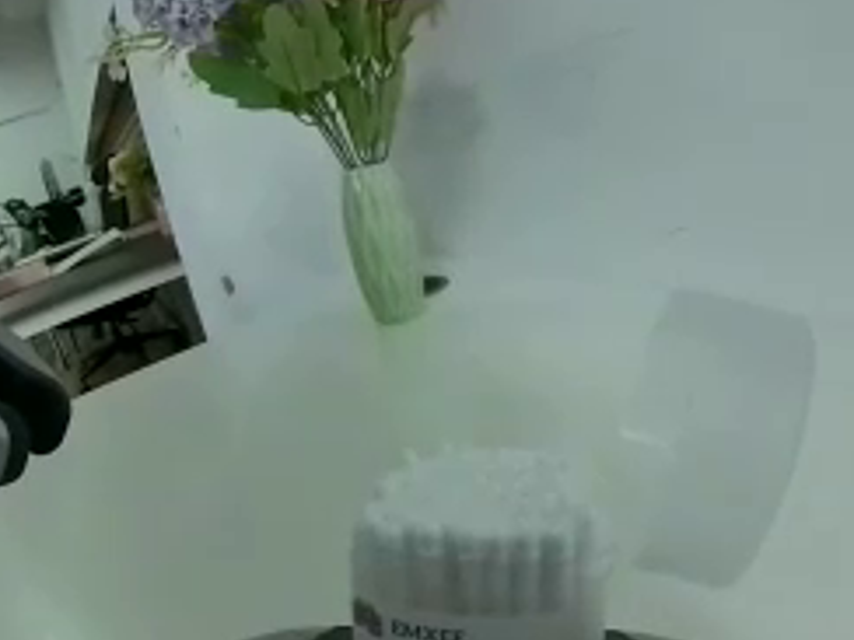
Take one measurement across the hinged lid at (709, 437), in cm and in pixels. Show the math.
Physical span ≈ 8.6 cm
Edge pixels: (624, 414), (796, 462)
Span in the image = √((796 - 624)² + (462 - 414)²) = 179 px
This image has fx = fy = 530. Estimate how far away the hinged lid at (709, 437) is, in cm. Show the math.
Distance = focal length · physical span / span in the image = 530 · 8.6 / 179 = 25.5 cm
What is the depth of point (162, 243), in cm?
159.8
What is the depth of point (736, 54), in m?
0.274
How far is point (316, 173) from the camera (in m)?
0.772
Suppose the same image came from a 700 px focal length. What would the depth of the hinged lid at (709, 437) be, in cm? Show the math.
Distance = focal length · physical span / span in the image = 700 · 8.6 / 179 = 33.6 cm
